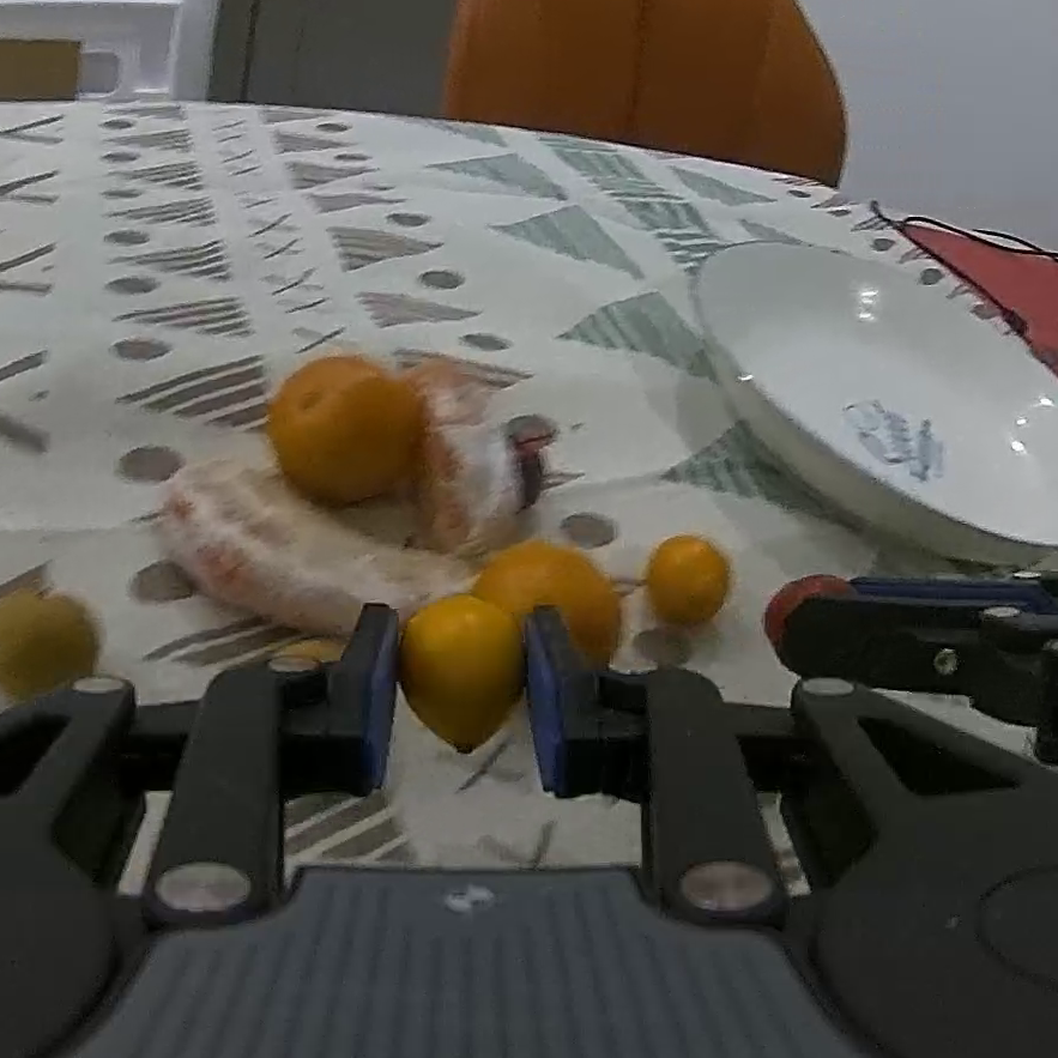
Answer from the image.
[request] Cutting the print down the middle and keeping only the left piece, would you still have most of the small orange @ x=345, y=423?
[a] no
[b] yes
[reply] b
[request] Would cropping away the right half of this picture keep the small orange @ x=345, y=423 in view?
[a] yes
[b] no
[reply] a
